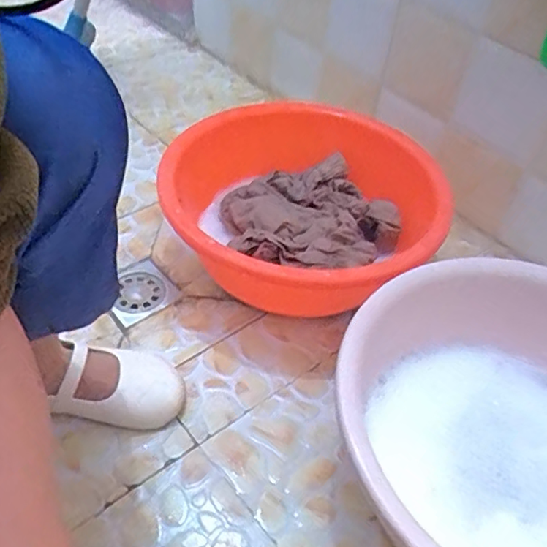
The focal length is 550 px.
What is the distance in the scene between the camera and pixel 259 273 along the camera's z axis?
2.077ft

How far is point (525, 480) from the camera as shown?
57.3cm

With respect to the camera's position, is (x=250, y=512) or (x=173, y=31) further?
(x=173, y=31)

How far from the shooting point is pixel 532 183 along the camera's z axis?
82.0cm

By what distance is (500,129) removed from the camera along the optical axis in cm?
82.1

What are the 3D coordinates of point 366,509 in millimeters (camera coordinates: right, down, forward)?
(100, 252, 583)

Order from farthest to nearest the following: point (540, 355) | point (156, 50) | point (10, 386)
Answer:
point (156, 50), point (540, 355), point (10, 386)

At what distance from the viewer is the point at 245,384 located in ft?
2.27

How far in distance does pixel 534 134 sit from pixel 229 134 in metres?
0.46

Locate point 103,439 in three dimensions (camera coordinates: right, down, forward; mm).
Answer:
(-193, 188, 620)

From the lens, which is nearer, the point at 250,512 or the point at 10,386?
the point at 10,386

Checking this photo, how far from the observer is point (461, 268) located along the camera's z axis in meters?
0.66

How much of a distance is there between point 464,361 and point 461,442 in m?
0.12

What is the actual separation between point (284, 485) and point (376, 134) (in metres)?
0.56

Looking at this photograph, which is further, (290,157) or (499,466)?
(290,157)

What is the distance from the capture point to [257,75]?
124.8 cm

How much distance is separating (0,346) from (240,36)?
1081 millimetres

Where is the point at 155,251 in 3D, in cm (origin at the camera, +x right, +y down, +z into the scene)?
(-18.7, -3.4, 86.5)

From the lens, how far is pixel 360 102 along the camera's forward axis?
105.2 cm

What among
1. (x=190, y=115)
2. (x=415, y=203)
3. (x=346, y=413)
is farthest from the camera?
(x=190, y=115)

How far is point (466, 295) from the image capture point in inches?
26.90

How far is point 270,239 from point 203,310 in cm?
14.1

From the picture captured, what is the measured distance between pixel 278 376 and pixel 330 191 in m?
0.34
